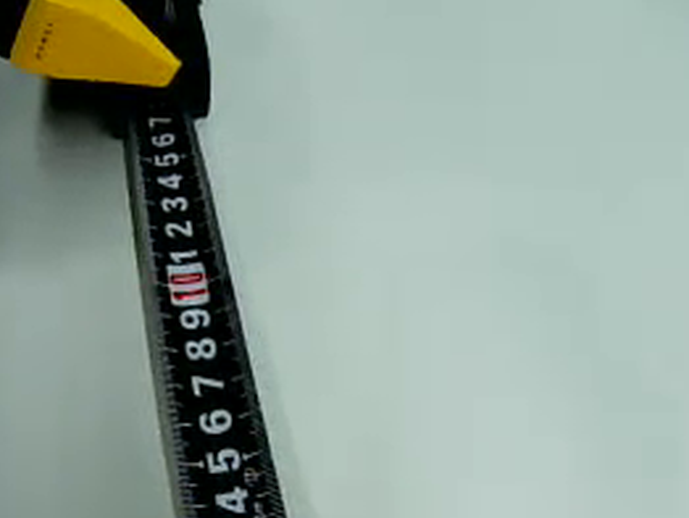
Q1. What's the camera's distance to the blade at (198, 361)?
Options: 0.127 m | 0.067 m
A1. 0.127 m

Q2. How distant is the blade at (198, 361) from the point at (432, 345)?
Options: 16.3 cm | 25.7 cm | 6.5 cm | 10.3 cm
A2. 6.5 cm

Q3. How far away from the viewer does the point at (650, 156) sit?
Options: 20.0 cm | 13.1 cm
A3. 20.0 cm

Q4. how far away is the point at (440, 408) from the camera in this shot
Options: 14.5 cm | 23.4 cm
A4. 14.5 cm

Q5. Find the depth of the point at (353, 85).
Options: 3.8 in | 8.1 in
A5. 8.1 in

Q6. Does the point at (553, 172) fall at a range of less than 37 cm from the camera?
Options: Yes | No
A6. Yes

